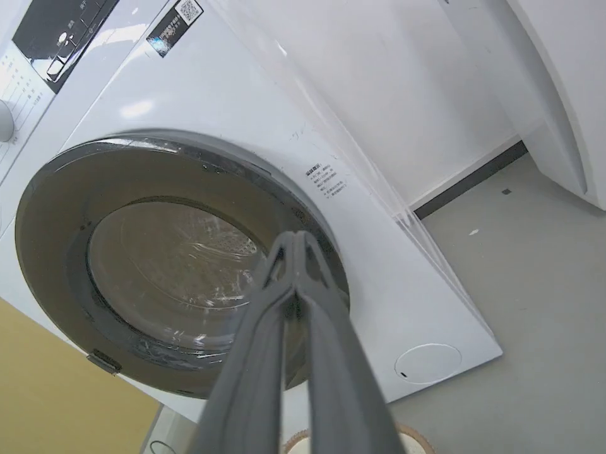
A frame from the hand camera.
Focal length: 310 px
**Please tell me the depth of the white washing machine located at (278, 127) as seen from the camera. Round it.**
Around 14 in.

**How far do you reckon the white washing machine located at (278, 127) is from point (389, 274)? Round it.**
Around 10 in.

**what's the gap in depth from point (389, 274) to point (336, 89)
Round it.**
Around 14 in.

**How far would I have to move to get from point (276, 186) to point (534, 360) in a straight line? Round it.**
Around 21 in.

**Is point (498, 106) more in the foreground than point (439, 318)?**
No.

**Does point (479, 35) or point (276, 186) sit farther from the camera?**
Point (479, 35).

